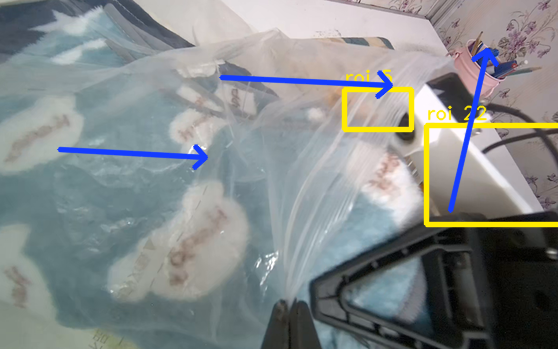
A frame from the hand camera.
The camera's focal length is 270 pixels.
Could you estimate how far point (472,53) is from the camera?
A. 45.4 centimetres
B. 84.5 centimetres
A. 45.4 centimetres

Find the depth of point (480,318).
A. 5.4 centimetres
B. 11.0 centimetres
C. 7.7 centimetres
B. 11.0 centimetres

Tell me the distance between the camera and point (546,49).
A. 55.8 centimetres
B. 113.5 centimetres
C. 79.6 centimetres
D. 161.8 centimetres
A. 55.8 centimetres

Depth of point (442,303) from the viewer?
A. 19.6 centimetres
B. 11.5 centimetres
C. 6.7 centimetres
B. 11.5 centimetres

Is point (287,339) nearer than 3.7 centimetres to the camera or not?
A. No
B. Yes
A. No

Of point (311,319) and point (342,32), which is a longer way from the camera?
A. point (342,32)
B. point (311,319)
A. point (342,32)

